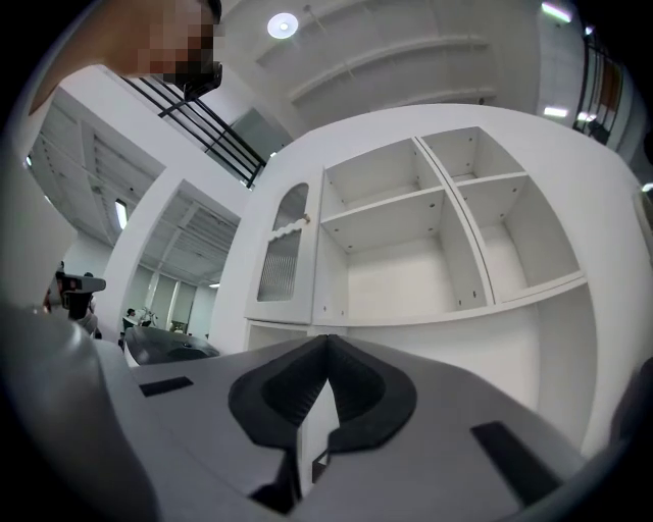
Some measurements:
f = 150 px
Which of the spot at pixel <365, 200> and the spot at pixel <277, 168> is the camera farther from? The spot at pixel <277, 168> is more distant.
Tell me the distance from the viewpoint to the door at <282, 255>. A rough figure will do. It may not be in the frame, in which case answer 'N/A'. It's about 0.5 m away.
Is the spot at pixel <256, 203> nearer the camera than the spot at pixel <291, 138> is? Yes
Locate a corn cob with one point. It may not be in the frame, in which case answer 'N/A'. N/A
